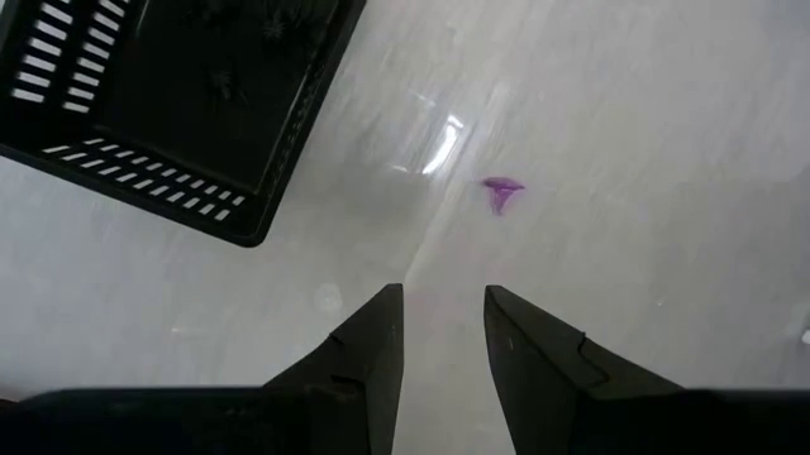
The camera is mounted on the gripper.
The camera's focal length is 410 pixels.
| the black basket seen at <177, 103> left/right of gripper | left |
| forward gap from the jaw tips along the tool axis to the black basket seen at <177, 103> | 0.117m |
